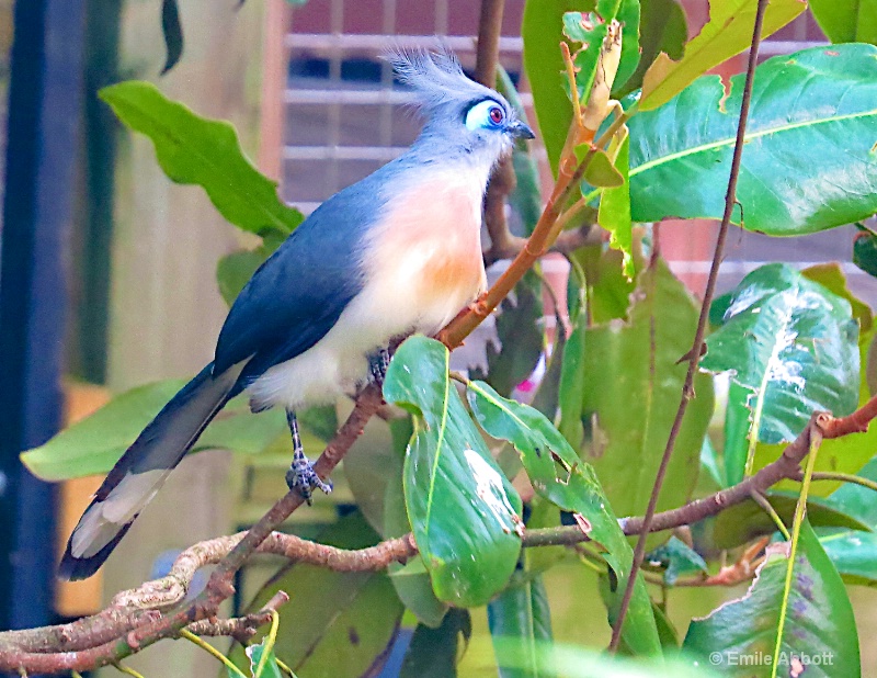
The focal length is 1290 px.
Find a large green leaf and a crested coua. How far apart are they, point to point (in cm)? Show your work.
Large green leaf: at (569, 496), depth ≈ 70.2 cm
Crested coua: at (336, 293), depth ≈ 82.4 cm
Difference across the image ≈ 17.8 cm
Depth difference = 82.4 − 70.2 = 12.2 cm
Distance = √(difference across the image² + depth difference²) = √(17.8² + 12.2²) = 21.6 cm
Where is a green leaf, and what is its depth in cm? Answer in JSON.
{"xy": [452, 483], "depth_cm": 64.6}
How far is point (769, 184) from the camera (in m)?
0.77
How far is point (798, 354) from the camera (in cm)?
88.3
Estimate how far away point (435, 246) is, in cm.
82.0
